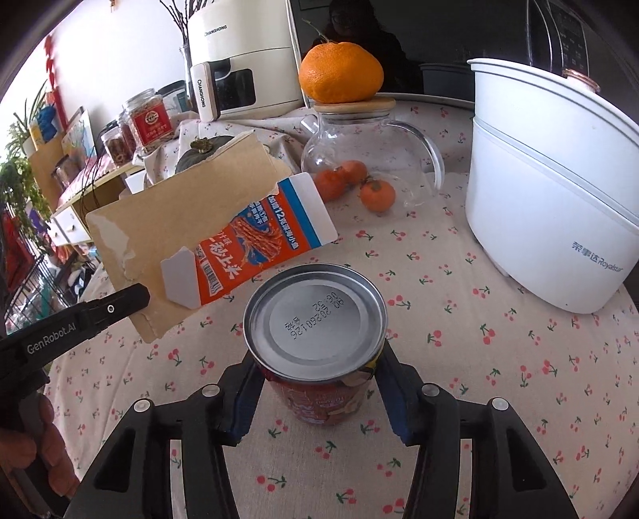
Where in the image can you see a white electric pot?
[558,207]

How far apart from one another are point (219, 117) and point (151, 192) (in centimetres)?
29.8

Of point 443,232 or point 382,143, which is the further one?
point 443,232

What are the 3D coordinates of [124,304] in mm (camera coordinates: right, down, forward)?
(-131, 15, 125)

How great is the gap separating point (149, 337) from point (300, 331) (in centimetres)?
13.8

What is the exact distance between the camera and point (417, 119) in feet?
0.899

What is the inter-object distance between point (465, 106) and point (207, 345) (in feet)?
1.383

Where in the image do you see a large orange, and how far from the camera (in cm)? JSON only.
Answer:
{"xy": [342, 74], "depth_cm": 15.5}

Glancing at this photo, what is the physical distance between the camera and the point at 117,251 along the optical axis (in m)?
0.132

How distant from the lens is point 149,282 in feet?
0.483

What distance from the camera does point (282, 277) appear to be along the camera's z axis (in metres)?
0.103

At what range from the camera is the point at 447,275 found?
195mm

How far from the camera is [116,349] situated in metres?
0.183

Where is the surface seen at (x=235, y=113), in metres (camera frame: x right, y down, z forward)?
(-0.152, -0.298, 0.346)

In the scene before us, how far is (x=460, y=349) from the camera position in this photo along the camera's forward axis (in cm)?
15.1

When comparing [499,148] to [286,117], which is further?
[286,117]

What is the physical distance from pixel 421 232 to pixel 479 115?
0.134 m

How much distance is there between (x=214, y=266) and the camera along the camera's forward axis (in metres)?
0.168

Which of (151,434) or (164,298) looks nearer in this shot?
(151,434)
